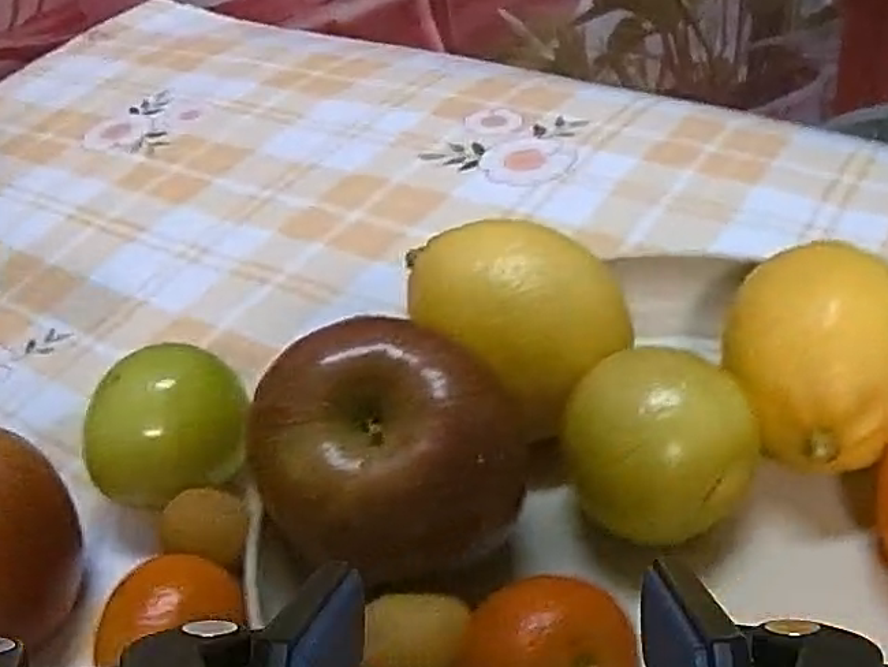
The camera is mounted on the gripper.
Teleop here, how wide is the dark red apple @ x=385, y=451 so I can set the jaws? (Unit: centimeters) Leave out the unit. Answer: 5.8
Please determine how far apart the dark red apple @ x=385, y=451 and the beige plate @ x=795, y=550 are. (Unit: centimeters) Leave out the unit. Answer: 10.5
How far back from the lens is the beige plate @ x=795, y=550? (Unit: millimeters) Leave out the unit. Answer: 241
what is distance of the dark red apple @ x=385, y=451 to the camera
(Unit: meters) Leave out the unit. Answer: 0.212
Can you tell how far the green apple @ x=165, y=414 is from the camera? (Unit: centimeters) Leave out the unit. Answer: 25.6
